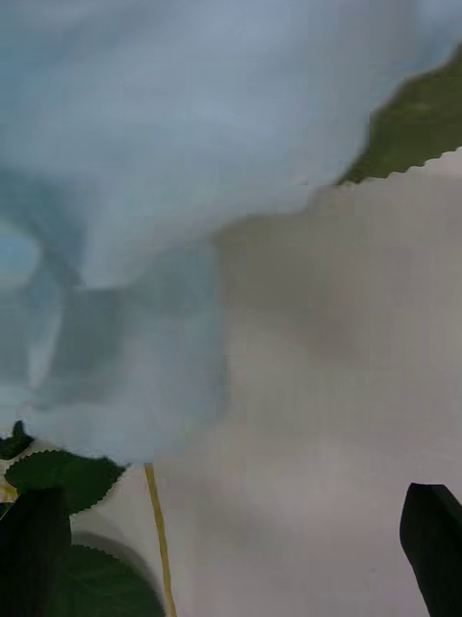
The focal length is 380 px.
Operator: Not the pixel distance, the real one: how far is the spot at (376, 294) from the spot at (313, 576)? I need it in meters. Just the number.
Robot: 0.12
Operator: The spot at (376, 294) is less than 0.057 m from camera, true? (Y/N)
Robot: N
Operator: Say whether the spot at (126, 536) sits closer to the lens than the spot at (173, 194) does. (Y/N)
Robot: N
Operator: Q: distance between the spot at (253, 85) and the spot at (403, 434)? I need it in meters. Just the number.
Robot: 0.13
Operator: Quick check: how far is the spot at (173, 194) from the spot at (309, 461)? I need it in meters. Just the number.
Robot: 0.11
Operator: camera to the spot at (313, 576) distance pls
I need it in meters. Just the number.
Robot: 0.16
